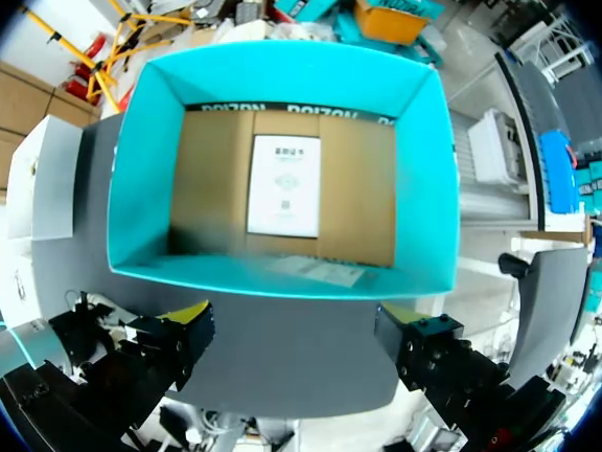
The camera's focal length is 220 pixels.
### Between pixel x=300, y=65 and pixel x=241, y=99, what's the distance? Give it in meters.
0.121 meters.

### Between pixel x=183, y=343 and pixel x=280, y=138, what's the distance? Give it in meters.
0.334 meters.

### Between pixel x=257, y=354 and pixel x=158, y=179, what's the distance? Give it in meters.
0.339 meters.

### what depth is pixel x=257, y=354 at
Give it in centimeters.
34.3 centimeters.

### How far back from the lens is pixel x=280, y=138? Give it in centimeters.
34.5 centimeters.

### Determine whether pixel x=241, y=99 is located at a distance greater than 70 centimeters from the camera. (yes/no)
No.

